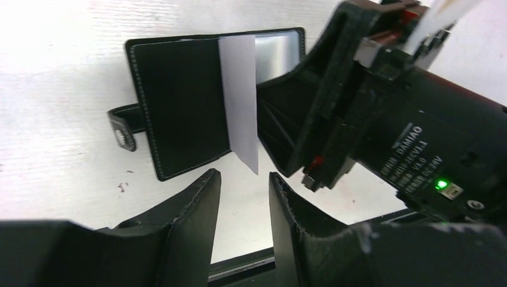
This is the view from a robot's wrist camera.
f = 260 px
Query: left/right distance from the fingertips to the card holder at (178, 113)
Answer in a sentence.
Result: The horizontal offset in the image from the tool tip to the card holder at (178, 113) is 2.0 in to the left.
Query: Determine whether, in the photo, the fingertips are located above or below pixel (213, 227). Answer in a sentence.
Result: The fingertips appear above pixel (213, 227) in the photo.
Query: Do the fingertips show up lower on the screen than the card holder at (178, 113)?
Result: Yes.
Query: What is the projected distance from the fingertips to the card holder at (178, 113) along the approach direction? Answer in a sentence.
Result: Along the gripper's pointing direction, the card holder at (178, 113) lies ahead of the fingertips by 2.5 in.
